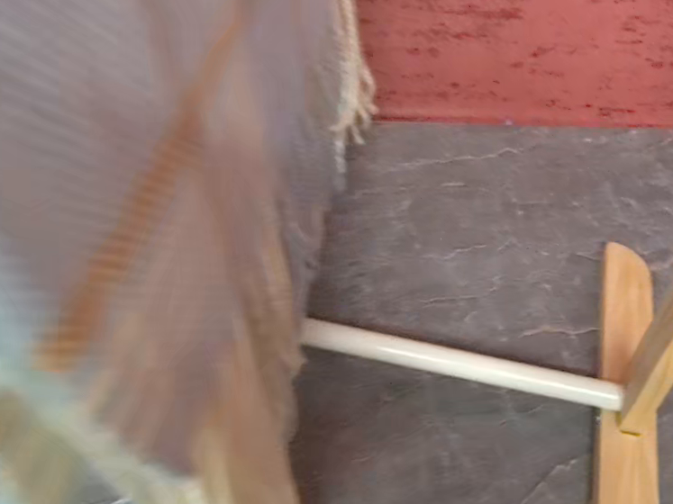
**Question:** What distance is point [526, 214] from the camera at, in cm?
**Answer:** 40.1cm.

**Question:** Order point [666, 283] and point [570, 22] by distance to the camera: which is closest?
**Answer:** Point [666, 283].

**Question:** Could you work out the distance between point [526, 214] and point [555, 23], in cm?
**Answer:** 14.6cm.

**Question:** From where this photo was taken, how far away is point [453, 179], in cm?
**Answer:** 42.6cm.

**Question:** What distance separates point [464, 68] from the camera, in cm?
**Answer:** 46.8cm.

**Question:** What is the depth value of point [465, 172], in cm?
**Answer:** 42.9cm.

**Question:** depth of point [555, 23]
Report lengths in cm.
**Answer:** 43.6cm.

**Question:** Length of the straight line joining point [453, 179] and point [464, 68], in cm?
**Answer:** 9.7cm.

